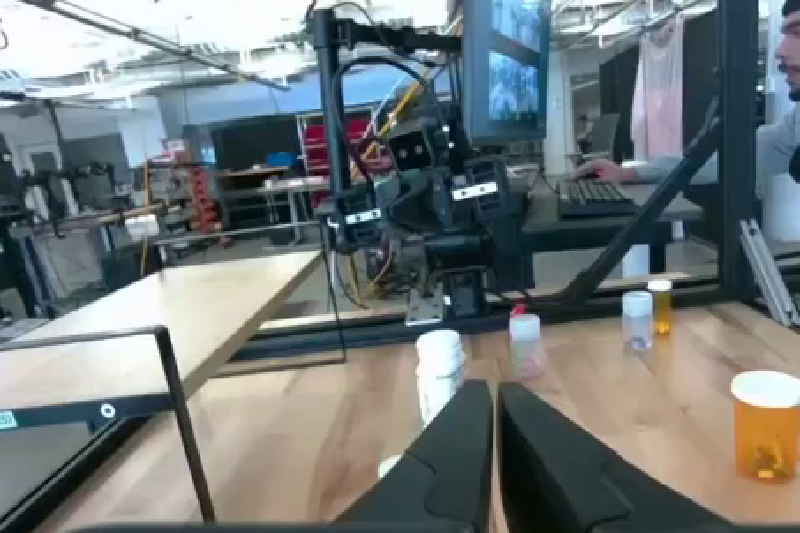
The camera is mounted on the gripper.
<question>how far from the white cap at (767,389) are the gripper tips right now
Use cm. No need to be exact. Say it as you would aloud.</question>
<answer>Thirty centimetres</answer>
